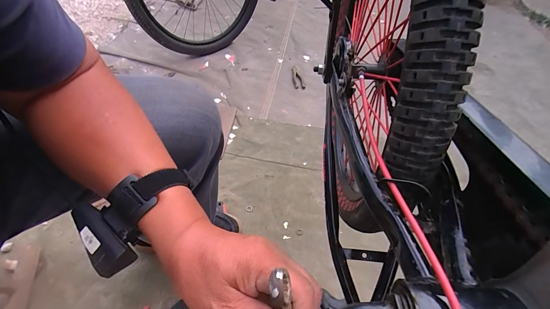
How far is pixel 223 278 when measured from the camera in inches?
8.02

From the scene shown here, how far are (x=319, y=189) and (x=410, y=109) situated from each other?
64.5cm

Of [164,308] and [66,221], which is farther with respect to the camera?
[66,221]

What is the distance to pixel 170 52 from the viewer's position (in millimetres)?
1265

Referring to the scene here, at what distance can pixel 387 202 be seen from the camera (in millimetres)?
240

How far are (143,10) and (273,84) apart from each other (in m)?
0.569

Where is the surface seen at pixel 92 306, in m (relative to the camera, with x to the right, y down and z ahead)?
(-0.400, 0.332, 0.603)

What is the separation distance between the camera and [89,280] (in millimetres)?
654

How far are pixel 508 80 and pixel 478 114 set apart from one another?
4.475ft

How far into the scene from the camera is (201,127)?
1.160 ft

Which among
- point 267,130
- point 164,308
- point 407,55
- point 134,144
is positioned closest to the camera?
point 407,55

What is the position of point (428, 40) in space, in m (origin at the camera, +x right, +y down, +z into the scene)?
(0.117, -0.087, 0.210)

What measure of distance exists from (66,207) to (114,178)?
0.188 metres

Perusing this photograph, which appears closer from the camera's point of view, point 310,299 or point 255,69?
point 310,299

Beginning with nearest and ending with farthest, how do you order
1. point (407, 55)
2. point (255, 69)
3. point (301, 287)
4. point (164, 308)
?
point (301, 287)
point (407, 55)
point (164, 308)
point (255, 69)

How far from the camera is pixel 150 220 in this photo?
9.33 inches

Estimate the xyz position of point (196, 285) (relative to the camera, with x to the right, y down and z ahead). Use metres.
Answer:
(-0.059, 0.098, 0.206)

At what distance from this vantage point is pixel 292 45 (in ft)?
4.821

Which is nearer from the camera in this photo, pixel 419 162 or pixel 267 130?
pixel 419 162

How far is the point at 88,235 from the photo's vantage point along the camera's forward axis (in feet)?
0.816

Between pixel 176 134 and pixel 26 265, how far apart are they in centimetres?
59.4

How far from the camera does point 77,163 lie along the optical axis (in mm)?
252

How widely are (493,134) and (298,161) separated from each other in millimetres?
719
